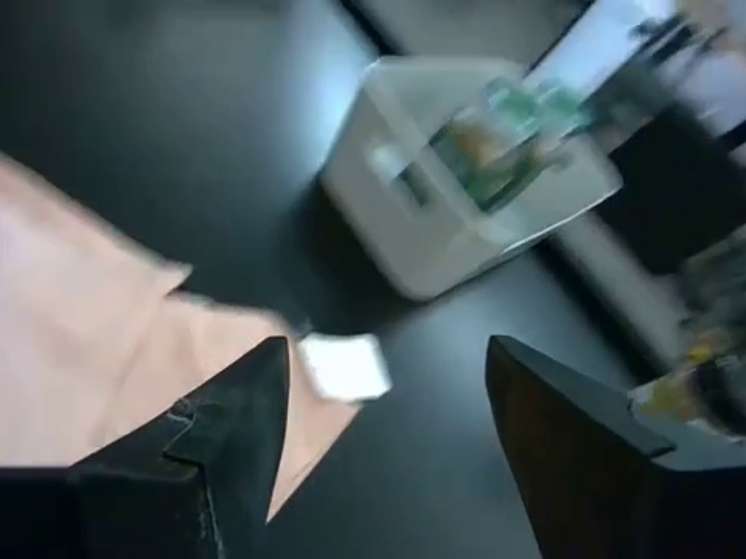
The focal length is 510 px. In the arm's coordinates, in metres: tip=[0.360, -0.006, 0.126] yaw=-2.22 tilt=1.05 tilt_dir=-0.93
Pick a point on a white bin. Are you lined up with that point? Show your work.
White bin: at (435, 241)
Spot straight below the gripper: (229, 494)
Offset right in the image ≈ 0.089 m
Offset up in the image ≈ 0.137 m
Image right, in the arm's axes = (cos(yaw), sin(yaw)) = (cos(-2.22), sin(-2.22)) = (-0.605, -0.797)
Image up, in the arm's axes = (-sin(yaw), cos(yaw)) = (0.797, -0.605)
Move = offset right × image right + offset up × image up = 0.089 × (-0.605, -0.797) + 0.137 × (0.797, -0.605) = (0.055, -0.154) m
Target = tip + move = (0.360, -0.006) + (0.055, -0.154) = (0.415, -0.160) m
Length of the move = √(0.055² + (-0.154)²) = 0.164 m
Lined up (within 0.02 m)? 0.164 ≥ 0.02, so no
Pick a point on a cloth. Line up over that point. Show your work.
Cloth: at (34, 343)
Spot straight below the gripper: (229, 494)
Offset right in the image ≈ -0.087 m
Offset up in the image ≈ 0.041 m
Image right, in the arm's axes = (cos(yaw), sin(yaw)) = (cos(-2.22), sin(-2.22)) = (-0.605, -0.797)
Image up, in the arm's axes = (-sin(yaw), cos(yaw)) = (0.797, -0.605)
Move = offset right × image right + offset up × image up = -0.087 × (-0.605, -0.797) + 0.041 × (0.797, -0.605) = (0.085, 0.045) m
Target = tip + move = (0.360, -0.006) + (0.085, 0.045) = (0.445, 0.039) m
Length of the move = √(0.085² + 0.045²) = 0.096 m
Lined up before the move (within 0.02 m)? 0.096 ≥ 0.02, so no
